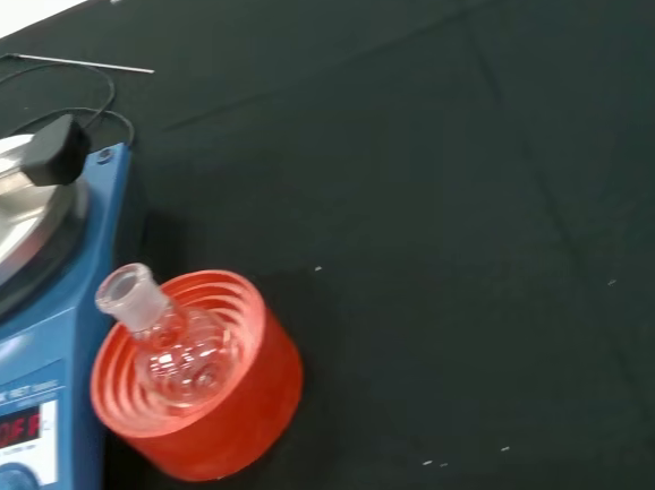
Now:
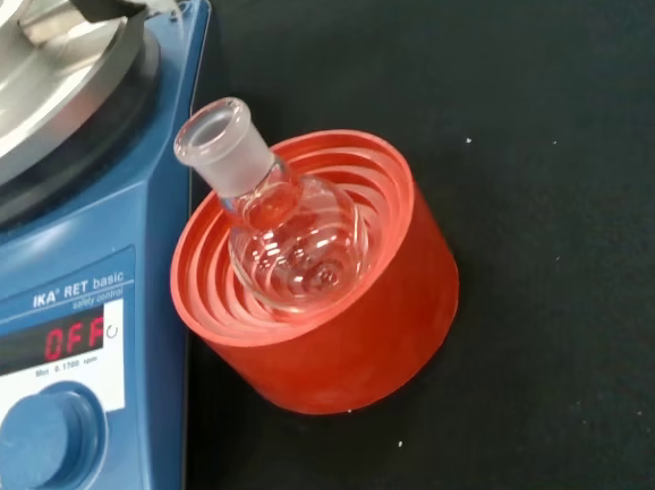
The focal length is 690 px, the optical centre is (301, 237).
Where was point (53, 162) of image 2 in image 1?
[3, 290]
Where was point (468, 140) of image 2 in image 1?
[317, 268]
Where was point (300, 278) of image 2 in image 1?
[188, 381]
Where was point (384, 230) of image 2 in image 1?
[246, 345]
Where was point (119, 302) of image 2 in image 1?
[52, 403]
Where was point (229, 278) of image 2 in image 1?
[136, 383]
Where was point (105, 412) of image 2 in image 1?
[42, 486]
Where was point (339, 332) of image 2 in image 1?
[208, 425]
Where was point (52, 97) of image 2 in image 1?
[3, 243]
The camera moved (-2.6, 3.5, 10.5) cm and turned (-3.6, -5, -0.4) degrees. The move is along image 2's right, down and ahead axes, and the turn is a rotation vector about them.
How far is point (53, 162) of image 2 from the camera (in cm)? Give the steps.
Same point in image 1: (3, 290)
Lens distortion: small
With the camera's turn undone = (3, 290) rotated by (3.6, 5, 0.4) degrees = (73, 244)
Shift in y = 244 - 162 = 82 px
Pixels from centre = 244 - 237 = 7 px
Depth = (focal length * move down - pixels from centre * move ahead) / shift = (690 * 3.5 - 7 * 10.5) / 82 = (2415 - 73.5) / 82 = 2341.5 / 82 = 28.6 cm
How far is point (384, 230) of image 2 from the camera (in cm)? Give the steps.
Same point in image 1: (246, 345)
Lens distortion: small
With the camera's turn undone = (246, 345) rotated by (3.6, 5, 0.4) degrees = (306, 300)
Shift in x = 306 - 384 = -78 px
Pixels from centre = 306 - 301 = 5 px
Depth = (focal length * move right - pixels from centre * move ahead) / shift = (690 * (-2.6) - 5 * 10.5) / (-78) = (-1794 - 52.5) / (-78) = -1846.5 / (-78) = 23.7 cm
